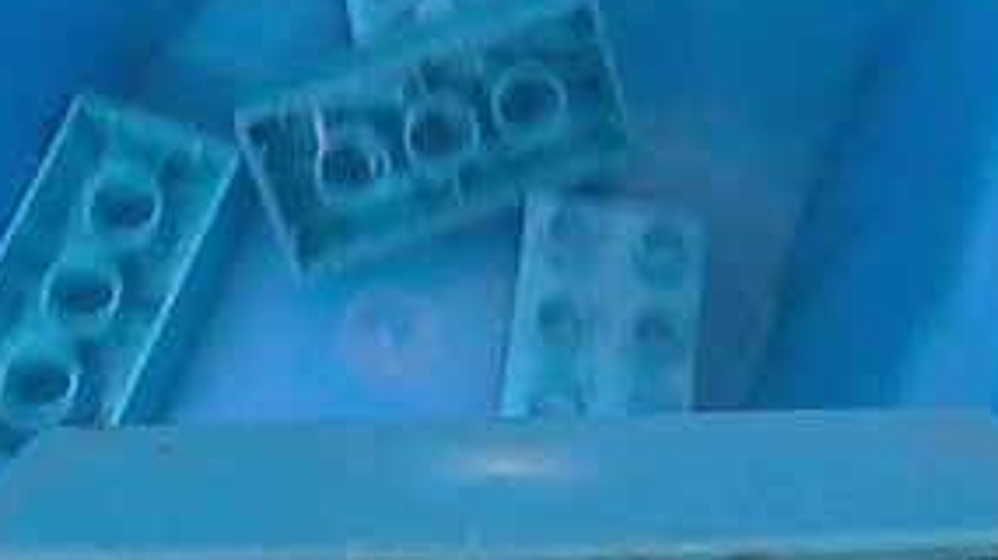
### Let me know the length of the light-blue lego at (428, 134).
Estimated 6.4 cm.

